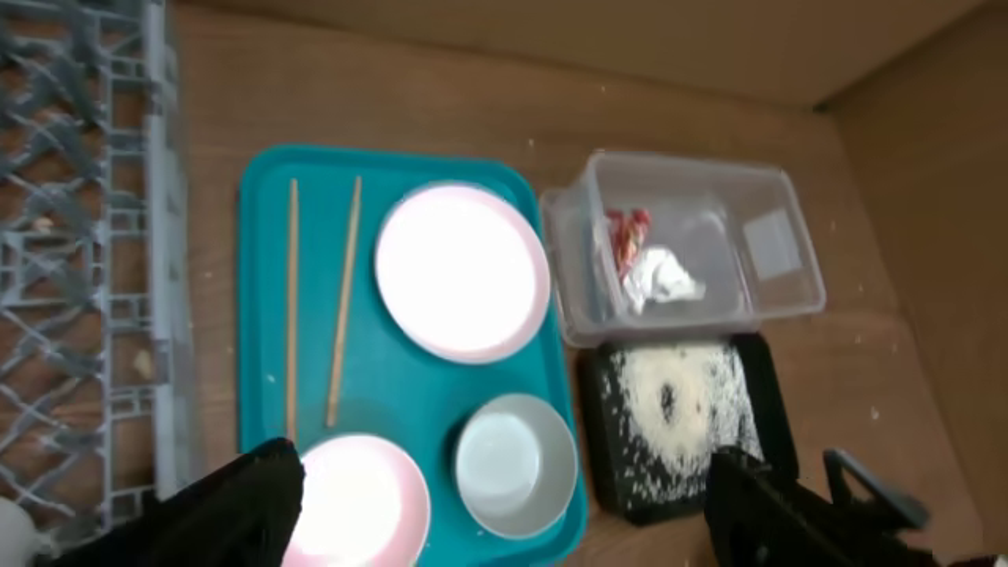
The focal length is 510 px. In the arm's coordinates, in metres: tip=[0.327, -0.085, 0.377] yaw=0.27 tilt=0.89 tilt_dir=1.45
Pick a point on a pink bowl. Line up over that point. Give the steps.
Pink bowl: pixel (363, 526)
Where the gripper would land: (301, 464)
Error right in the picture ≈ 0.051 m
Error up in the picture ≈ -0.046 m
Picture right, in the arm's axes = (cos(yaw), sin(yaw)) = (cos(0.27), sin(0.27)) = (0.964, 0.267)
Picture up, in the arm's axes = (-sin(yaw), cos(yaw)) = (-0.267, 0.964)
Move = error right × picture right + error up × picture up = 0.051 × (0.964, 0.267) + (-0.046) × (-0.267, 0.964) = (0.061, -0.031) m
New position = tip + move = (0.327, -0.085) + (0.061, -0.031) = (0.388, -0.116) m
Distance to move = √(0.061² + (-0.031)²) = 0.068 m
Lined up to begin with (within 0.02 m)? 0.068 ≥ 0.02, so no
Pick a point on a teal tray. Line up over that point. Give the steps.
Teal tray: pixel (411, 394)
Where the gripper would land: (301, 464)
Error right in the picture ≈ 0.088 m
Error up in the picture ≈ 0.064 m
Picture right, in the arm's axes = (cos(yaw), sin(yaw)) = (cos(0.27), sin(0.27)) = (0.964, 0.267)
Picture up, in the arm's axes = (-sin(yaw), cos(yaw)) = (-0.267, 0.964)
Move = error right × picture right + error up × picture up = 0.088 × (0.964, 0.267) + 0.064 × (-0.267, 0.964) = (0.068, 0.085) m
New position = tip + move = (0.327, -0.085) + (0.068, 0.085) = (0.395, 0.000) m
Distance to move = √(0.068² + 0.085²) = 0.109 m
Lined up to begin with (within 0.02 m)? 0.109 ≥ 0.02, so no
